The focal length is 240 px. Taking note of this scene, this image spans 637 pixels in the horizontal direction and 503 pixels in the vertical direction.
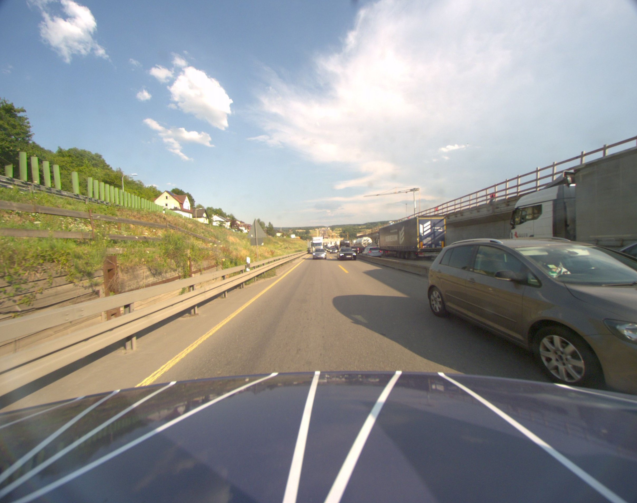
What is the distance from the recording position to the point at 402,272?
14.3 metres

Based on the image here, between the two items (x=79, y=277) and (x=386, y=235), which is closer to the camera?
(x=79, y=277)

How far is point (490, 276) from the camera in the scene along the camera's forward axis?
476 centimetres

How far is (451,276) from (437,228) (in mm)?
18745

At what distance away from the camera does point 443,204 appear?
29164 mm

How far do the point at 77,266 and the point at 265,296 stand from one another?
4.84 metres

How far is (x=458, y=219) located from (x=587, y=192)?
1993 centimetres

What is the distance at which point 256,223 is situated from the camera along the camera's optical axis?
534 inches

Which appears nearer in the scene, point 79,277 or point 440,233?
point 79,277

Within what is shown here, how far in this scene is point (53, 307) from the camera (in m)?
4.28

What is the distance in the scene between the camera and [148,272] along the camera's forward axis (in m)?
6.70

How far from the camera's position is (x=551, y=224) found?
905 centimetres

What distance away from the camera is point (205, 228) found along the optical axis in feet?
97.0

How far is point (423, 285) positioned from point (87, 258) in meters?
7.23

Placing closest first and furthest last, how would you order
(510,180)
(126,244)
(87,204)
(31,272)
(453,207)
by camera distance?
(31,272), (126,244), (87,204), (510,180), (453,207)

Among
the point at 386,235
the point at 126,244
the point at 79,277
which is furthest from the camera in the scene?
the point at 386,235

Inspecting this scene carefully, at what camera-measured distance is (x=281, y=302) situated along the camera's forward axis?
24.6 ft

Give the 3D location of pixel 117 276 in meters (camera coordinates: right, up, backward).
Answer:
(-4.80, -0.61, -5.71)

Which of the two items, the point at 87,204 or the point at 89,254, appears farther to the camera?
the point at 87,204

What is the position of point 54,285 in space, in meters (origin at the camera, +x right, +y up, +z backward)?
(-4.83, -0.62, -4.38)

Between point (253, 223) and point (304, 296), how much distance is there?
6660mm

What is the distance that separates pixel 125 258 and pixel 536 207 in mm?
14396

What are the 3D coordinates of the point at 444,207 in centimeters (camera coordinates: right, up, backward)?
(1528, 539, -2921)
